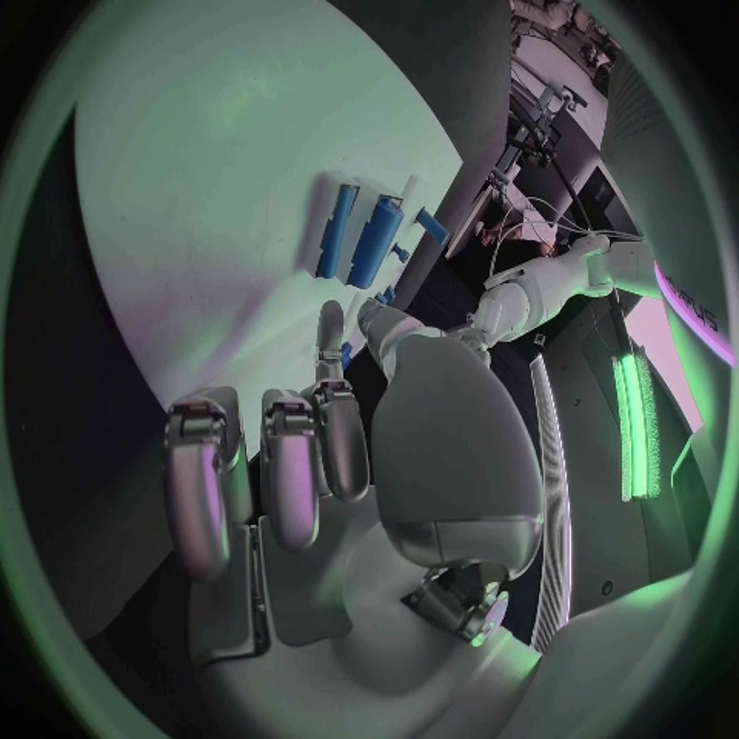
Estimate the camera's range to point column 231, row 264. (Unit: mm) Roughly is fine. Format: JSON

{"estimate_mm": 84}

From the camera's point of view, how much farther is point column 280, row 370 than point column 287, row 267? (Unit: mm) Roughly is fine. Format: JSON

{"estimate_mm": 85}

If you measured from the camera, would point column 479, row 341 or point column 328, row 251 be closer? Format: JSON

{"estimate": "point column 328, row 251"}

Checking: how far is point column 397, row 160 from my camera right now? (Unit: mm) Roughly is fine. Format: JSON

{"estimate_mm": 130}

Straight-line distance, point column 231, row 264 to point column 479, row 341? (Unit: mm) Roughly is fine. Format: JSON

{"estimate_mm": 349}

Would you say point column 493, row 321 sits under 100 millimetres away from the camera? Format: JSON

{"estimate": false}

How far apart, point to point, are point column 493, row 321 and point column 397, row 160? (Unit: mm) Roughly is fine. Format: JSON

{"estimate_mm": 242}

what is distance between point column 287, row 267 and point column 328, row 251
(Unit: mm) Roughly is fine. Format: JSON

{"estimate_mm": 28}

